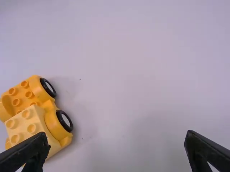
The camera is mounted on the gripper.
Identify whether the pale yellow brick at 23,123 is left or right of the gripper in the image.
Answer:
The pale yellow brick at 23,123? left.
